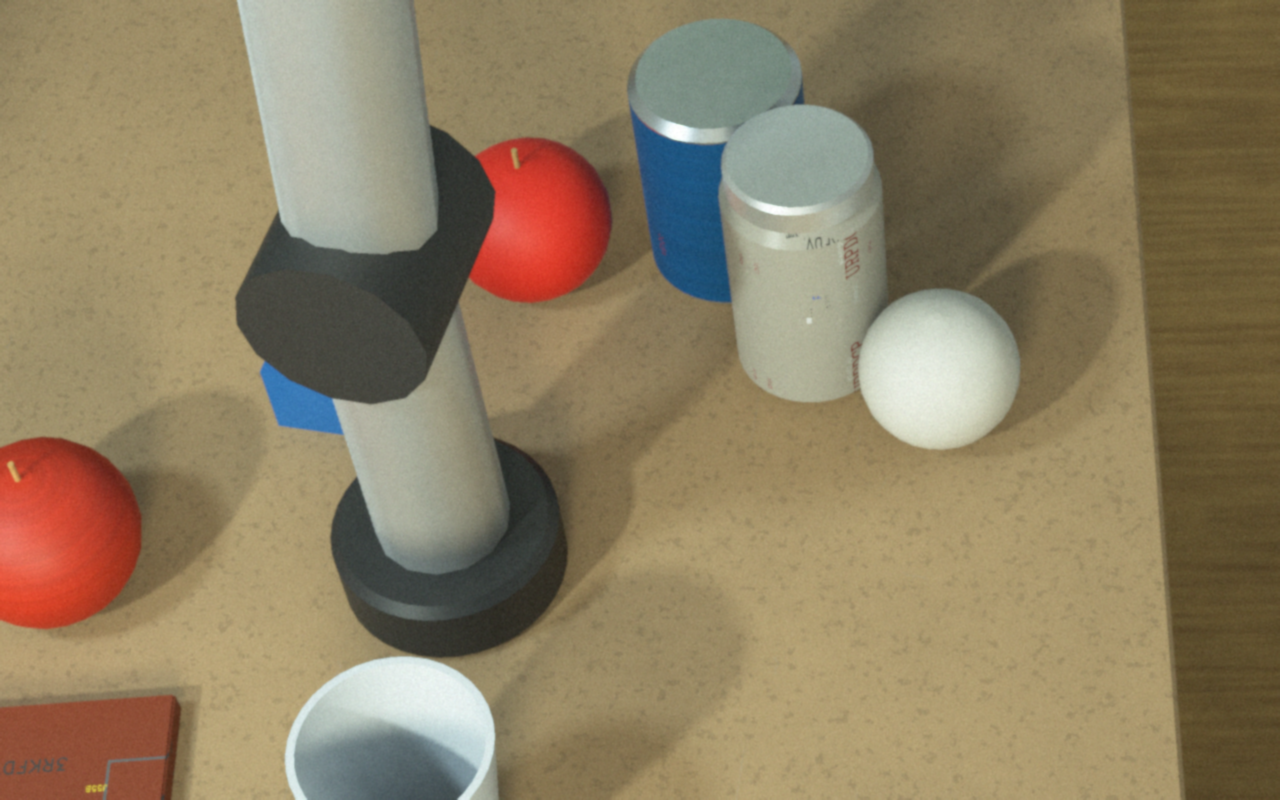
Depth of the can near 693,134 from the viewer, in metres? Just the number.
1.079
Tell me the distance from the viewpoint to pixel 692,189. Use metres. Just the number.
1.102
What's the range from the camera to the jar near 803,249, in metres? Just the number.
1.039
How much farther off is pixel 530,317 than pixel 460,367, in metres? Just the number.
0.200
